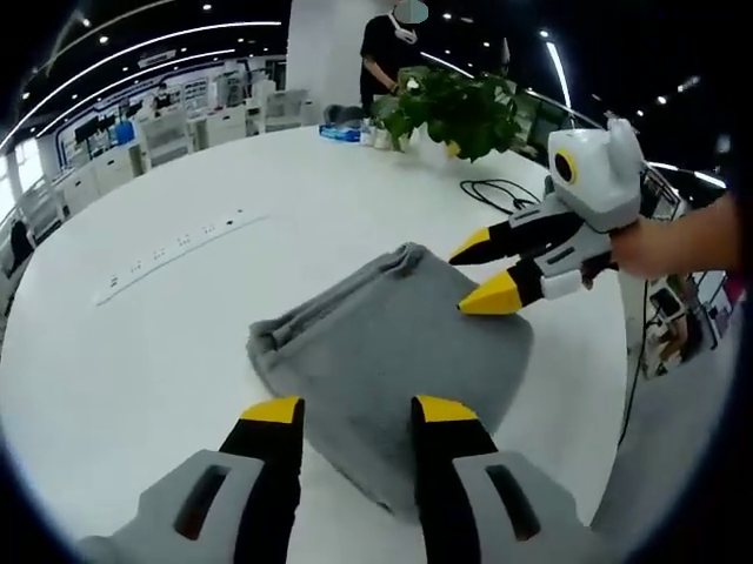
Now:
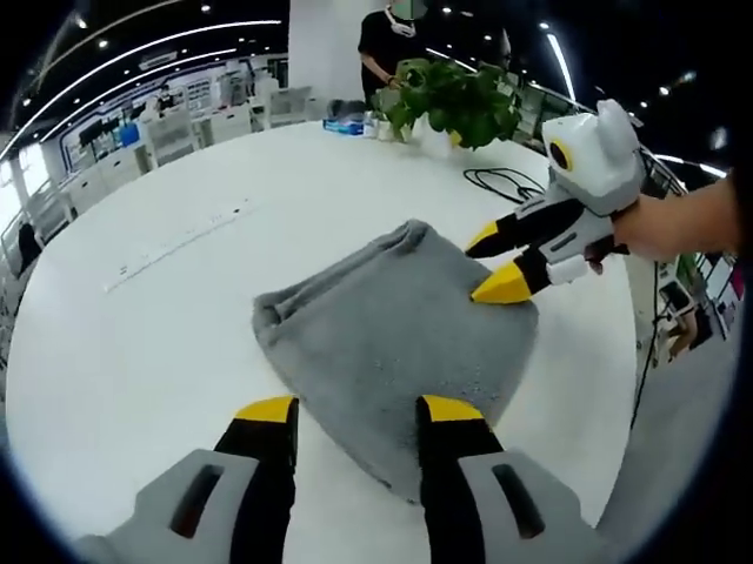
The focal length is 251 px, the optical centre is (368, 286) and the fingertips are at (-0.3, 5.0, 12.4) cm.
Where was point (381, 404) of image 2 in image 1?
[378, 426]
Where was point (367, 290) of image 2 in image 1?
[365, 314]
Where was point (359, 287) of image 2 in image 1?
[357, 310]
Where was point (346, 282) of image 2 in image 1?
[344, 306]
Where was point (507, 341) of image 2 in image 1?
[502, 357]
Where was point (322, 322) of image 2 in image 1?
[321, 347]
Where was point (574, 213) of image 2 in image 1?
[572, 226]
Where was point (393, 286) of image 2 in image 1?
[391, 308]
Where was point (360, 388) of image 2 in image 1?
[357, 411]
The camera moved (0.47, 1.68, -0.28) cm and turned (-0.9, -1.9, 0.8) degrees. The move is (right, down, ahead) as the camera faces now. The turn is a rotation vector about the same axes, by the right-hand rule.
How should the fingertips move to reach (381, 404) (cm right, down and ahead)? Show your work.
Match in image 1: (378, 426)
Lens distortion: too large to triangulate
Depth ≈ 13.3 cm
Right of the camera ≈ 0.8 cm
Down from the camera ≈ 6.8 cm
Offset = (right, down, depth) - fingertips = (0.8, 6.8, 13.3) - (-0.3, 5.0, 12.4) = (1.1, 1.8, 0.9) cm
Between the fingers? maybe
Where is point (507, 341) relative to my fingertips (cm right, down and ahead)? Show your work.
Match in image 1: (502, 357)
Lens distortion: too large to triangulate
Depth ≈ 16.3 cm
Right of the camera ≈ 10.4 cm
Down from the camera ≈ 4.1 cm
Offset = (right, down, depth) - fingertips = (10.4, 4.1, 16.3) - (-0.3, 5.0, 12.4) = (10.7, -0.9, 3.9) cm
Between the fingers? no
